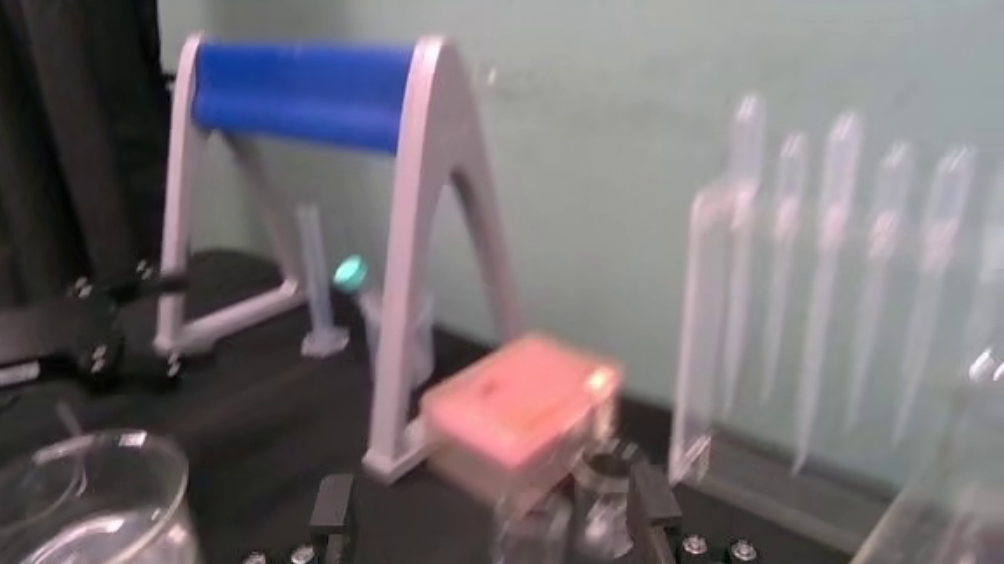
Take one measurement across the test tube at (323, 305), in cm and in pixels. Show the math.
Real size ≈ 11.1 cm
Endpoints: (321, 236), (325, 356)
Size in the image = √((325 - 321)² + (356 - 236)²) = 120 px
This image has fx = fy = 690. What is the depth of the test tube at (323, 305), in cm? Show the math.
Depth = focal length · real size / size in the image = 690 · 11.1 / 120 = 63.8 cm
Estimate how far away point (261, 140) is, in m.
1.272
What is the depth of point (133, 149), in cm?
92.8
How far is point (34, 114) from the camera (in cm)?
94.9
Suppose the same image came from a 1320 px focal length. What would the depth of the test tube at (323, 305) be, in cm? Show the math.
Depth = focal length · real size / size in the image = 1320 · 11.1 / 120 = 122.1 cm
